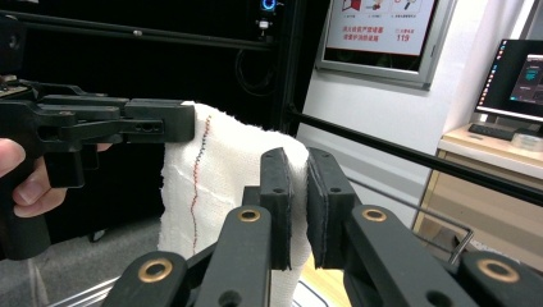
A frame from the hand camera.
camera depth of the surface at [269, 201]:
7.8 centimeters.
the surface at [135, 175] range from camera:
142.2 centimeters.
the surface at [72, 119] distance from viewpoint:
14.0 centimeters.
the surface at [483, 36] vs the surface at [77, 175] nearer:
The surface at [77, 175].
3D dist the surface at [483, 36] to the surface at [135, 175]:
168.8 centimeters.
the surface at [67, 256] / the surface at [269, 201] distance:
166.4 centimeters.
